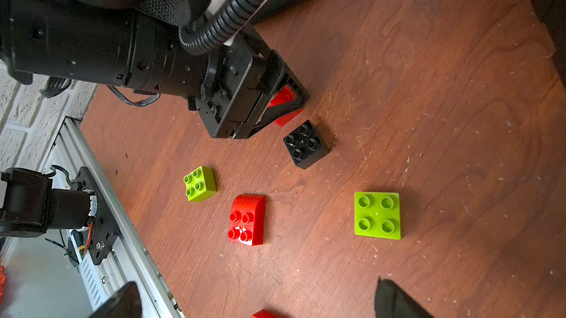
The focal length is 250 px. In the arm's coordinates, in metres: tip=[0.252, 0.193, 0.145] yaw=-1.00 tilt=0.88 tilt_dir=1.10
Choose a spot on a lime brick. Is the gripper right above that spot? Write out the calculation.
Lime brick: at (377, 216)
Where the gripper would land: (346, 258)
Error right in the picture: about 0.029 m
Error up in the picture: about 0.031 m
Picture right, in the arm's axes = (cos(yaw), sin(yaw)) = (cos(-1.00), sin(-1.00)) = (0.540, -0.841)
Picture up, in the arm's axes = (-sin(yaw), cos(yaw)) = (0.841, 0.540)
Move = error right * picture right + error up * picture up = 0.029 * (0.540, -0.841) + 0.031 * (0.841, 0.540) = (0.042, -0.008) m
Goal = tip + move = (0.252, 0.193) + (0.042, -0.008) = (0.294, 0.185) m
Length of the move = sqrt(0.042^2 + (-0.008)^2) = 0.043 m
Lined up (within 0.02 m)? 0.043 >= 0.02, so no
